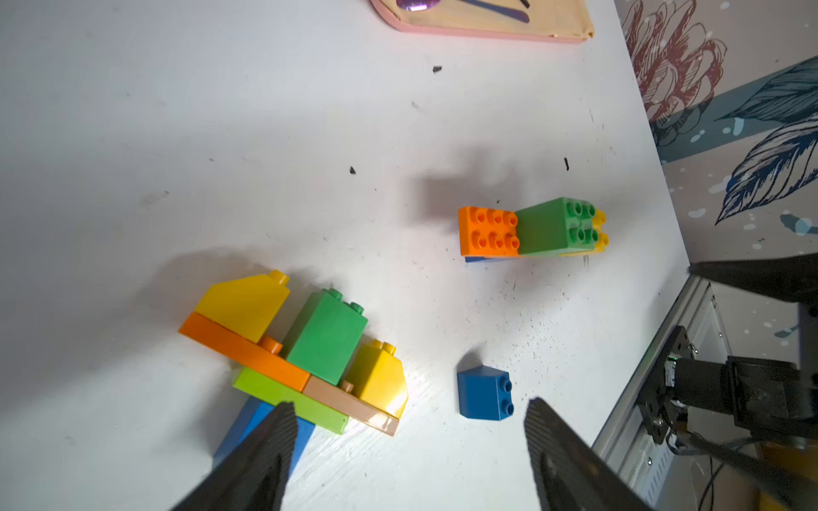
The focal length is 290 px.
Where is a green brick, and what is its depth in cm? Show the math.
Location: (265, 389)
Endpoints: (238, 376), (344, 427)
Size in pixels = √((344 - 238)² + (427 - 376)²) = 118 px
Real size ≈ 6.2 cm
Distance = focal length × real size / size in pixels = 290 × 6.2 / 118 = 15.2 cm
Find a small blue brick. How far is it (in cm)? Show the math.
Location: (484, 384)
Endpoints: (459, 395), (510, 391)
Size in pixels = √((510 - 459)² + (395 - 391)²) = 51 px
Real size ≈ 4.0 cm
Distance = focal length × real size / size in pixels = 290 × 4.0 / 51 = 22.7 cm
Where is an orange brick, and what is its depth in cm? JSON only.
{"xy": [200, 328], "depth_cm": 13.2}
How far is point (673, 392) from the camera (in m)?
0.414
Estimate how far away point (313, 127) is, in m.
0.204
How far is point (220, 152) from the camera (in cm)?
17.2
